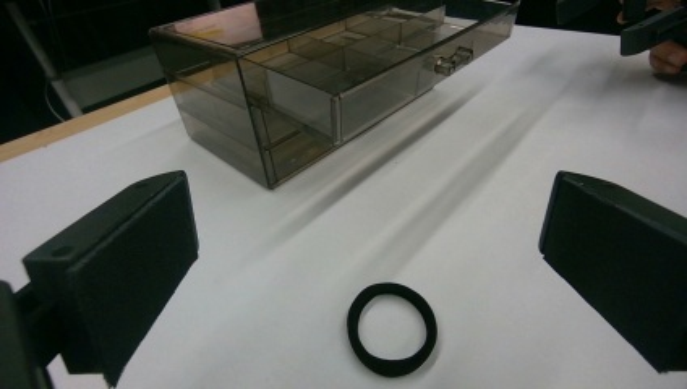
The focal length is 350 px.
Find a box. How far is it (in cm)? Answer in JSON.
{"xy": [316, 51], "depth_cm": 25.6}
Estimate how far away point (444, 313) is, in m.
0.185
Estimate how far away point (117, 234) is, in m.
0.063
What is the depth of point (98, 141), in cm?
36.0
